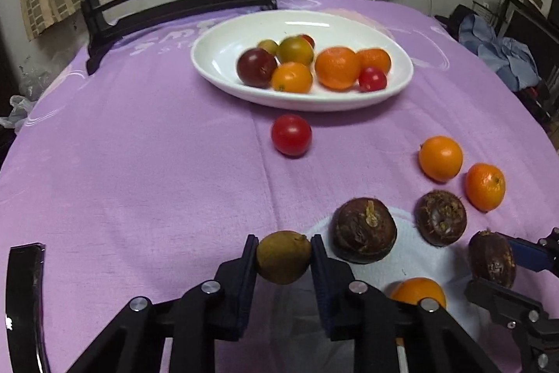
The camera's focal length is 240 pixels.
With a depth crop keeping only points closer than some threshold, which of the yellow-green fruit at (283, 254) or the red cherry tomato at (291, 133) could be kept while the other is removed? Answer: The yellow-green fruit
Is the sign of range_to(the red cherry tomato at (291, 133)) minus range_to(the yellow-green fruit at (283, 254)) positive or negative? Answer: Positive
